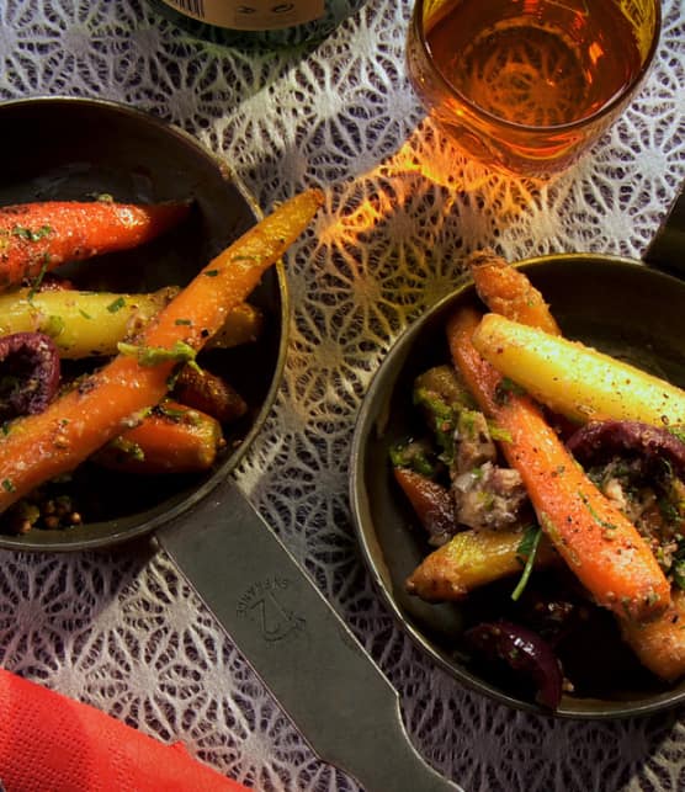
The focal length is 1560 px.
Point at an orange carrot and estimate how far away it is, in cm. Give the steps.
Location: (563, 492)
Edge pixels: (450, 319), (652, 617)
Span in the image = √((652 − 450)² + (617 − 319)²) = 360 px
True span ≈ 9.3 cm
Depth = focal length × true span ÷ span in the image = 1560 × 9.3 ÷ 360 = 40.3 cm
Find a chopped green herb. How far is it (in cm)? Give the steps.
Location: (159, 354)
Edge pixels: (118, 350), (195, 356)
Span in the image = √((195 − 118)² + (356 − 350)²) = 77 px
True span ≈ 2.0 cm
Depth = focal length × true span ÷ span in the image = 1560 × 2.0 ÷ 77 = 40.5 cm
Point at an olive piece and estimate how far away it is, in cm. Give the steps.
Location: (521, 655)
Edge pixels: (477, 625), (561, 687)
Span in the image = √((561 − 477)² + (687 − 625)²) = 104 px
True span ≈ 2.8 cm
Depth = focal length × true span ÷ span in the image = 1560 × 2.8 ÷ 104 = 42.0 cm
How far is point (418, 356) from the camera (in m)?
0.444
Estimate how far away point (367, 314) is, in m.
0.474
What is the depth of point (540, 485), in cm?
40.4
